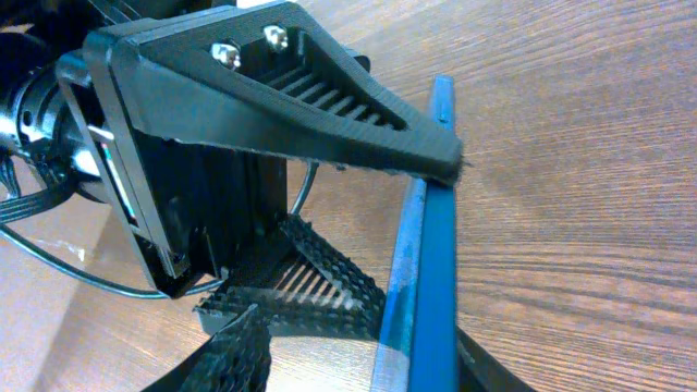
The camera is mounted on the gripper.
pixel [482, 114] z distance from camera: 26 centimetres
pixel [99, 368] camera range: 48 centimetres
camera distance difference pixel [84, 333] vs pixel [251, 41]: 46 centimetres
